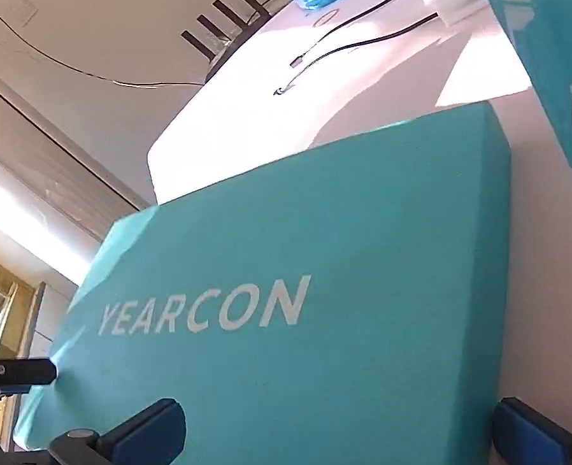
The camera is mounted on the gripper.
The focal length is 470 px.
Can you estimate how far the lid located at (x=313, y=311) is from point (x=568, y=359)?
3.3 inches.

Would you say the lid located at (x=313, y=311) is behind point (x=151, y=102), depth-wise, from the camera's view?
No.

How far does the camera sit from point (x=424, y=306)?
5.1 inches.

